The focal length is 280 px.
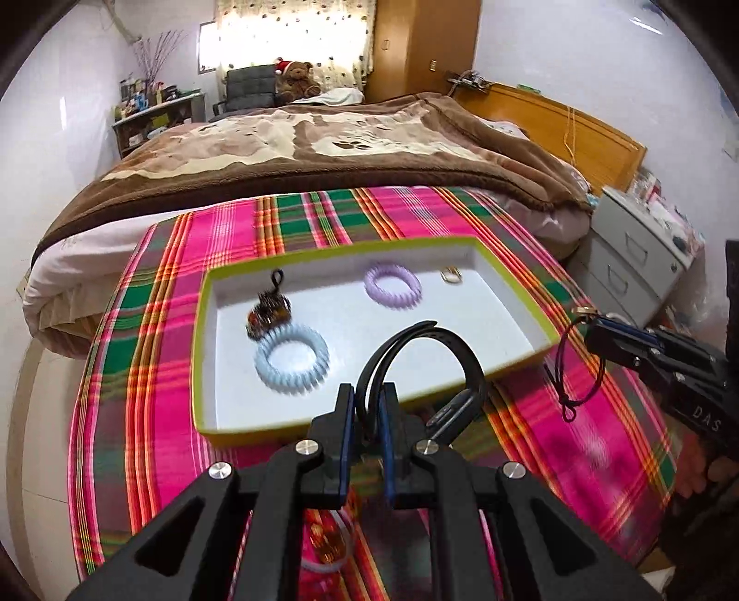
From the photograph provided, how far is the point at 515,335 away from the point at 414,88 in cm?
202.7

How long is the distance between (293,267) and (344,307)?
0.060 m

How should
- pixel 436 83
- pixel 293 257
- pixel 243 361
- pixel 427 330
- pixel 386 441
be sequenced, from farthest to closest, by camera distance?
pixel 436 83
pixel 293 257
pixel 243 361
pixel 427 330
pixel 386 441

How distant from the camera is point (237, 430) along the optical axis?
0.136 m

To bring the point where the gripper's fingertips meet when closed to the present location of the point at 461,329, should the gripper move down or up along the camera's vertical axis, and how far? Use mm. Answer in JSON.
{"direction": "up", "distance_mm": 25}

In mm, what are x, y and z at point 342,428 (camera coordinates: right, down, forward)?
(-8, 37, 91)

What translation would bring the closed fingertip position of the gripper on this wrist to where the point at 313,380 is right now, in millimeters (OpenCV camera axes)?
(-36, 8, 63)

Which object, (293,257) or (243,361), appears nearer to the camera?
(243,361)

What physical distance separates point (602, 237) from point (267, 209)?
100.9 cm

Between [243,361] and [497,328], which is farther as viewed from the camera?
[497,328]

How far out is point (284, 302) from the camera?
0.738 ft

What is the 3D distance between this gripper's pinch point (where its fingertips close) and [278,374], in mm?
83

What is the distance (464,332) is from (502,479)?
0.615 feet

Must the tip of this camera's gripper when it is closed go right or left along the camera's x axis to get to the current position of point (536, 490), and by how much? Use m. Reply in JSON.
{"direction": "right", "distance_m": 0.045}

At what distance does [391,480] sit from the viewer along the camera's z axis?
7.0cm

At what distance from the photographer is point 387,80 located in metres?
1.607

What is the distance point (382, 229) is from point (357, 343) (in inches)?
6.92

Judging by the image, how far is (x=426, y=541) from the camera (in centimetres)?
12.9

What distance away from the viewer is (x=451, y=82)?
4.720 feet

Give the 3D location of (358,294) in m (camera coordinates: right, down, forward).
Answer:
(-0.006, -0.022, 0.257)

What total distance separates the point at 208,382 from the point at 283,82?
253.7 cm

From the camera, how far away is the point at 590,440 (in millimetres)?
171

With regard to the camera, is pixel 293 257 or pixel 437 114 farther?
pixel 437 114

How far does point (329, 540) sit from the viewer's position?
0.115 metres

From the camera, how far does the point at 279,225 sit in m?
0.330

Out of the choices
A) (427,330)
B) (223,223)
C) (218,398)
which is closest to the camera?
(427,330)

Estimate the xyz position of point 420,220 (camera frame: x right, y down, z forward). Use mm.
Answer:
(76, -133, 368)
